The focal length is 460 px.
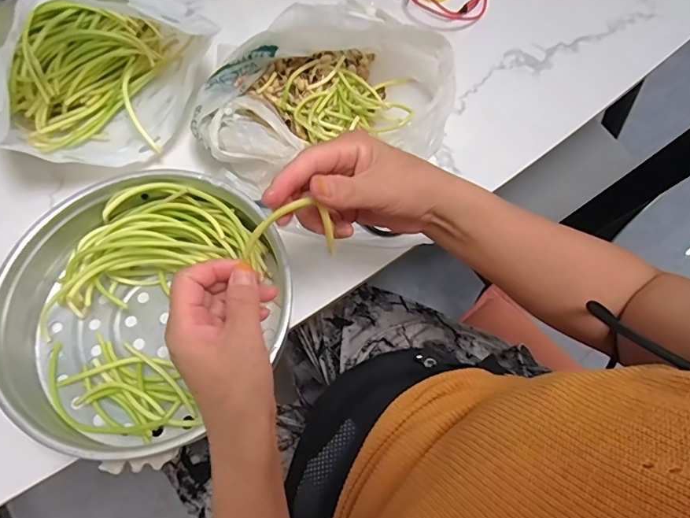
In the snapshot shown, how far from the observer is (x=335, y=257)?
1.560 feet

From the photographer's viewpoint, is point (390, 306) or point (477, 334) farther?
point (390, 306)

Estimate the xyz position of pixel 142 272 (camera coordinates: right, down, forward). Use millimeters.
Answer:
(-207, 14, 472)

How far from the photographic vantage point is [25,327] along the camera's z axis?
1.429 ft

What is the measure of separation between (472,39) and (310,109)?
18.57 inches

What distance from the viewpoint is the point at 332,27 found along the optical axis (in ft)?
1.62

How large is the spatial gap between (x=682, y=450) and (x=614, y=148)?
2.915 ft

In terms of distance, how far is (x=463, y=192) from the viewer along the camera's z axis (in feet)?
1.08

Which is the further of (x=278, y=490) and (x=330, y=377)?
(x=330, y=377)

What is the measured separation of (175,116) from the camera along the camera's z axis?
0.52 meters

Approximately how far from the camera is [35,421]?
1.209ft

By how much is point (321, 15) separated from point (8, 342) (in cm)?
43.6

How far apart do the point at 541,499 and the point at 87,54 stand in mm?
614

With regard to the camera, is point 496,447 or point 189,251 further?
point 189,251

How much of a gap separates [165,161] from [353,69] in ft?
0.83

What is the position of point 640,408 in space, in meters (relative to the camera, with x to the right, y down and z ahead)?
(0.148, 0.075, 0.230)

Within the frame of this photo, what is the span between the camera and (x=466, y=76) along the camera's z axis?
0.89m

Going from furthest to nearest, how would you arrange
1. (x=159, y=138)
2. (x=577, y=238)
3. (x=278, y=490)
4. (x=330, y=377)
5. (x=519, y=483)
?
(x=330, y=377) > (x=159, y=138) > (x=577, y=238) > (x=278, y=490) > (x=519, y=483)

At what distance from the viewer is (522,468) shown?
0.25 metres

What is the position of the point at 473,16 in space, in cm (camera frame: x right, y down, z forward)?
(17.3, -32.6, 62.3)

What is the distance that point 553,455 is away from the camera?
24.1 centimetres

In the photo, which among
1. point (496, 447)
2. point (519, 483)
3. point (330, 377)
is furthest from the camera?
point (330, 377)

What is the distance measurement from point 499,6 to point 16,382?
85.6 cm
